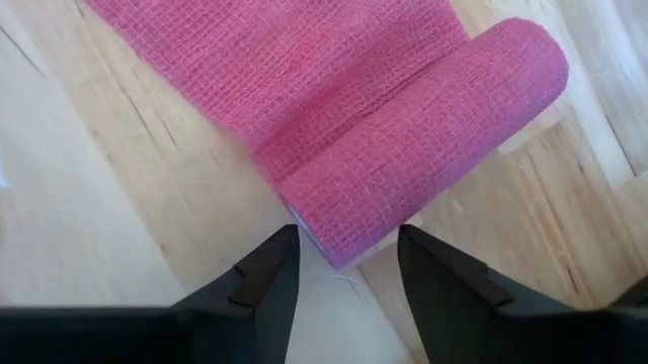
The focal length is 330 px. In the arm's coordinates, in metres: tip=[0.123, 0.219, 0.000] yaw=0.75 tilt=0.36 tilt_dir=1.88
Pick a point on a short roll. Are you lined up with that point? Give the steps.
Short roll: pixel (425, 172)
Where the gripper would land: (354, 236)
Offset right in the picture ≈ 0.017 m
Offset up in the picture ≈ 0.021 m
Picture right, in the arm's axes = (cos(yaw), sin(yaw)) = (cos(0.75), sin(0.75)) = (0.732, 0.682)
Picture up, in the arm's axes = (-sin(yaw), cos(yaw)) = (-0.682, 0.732)
Move = offset right × picture right + offset up × picture up = 0.017 × (0.732, 0.682) + 0.021 × (-0.682, 0.732) = (-0.002, 0.027) m
New position = tip + move = (0.123, 0.219) + (-0.002, 0.027) = (0.121, 0.246) m
Distance to move = √((-0.002)² + 0.027²) = 0.027 m
Lined up (within 0.02 m)? 0.027 ≥ 0.02, so no
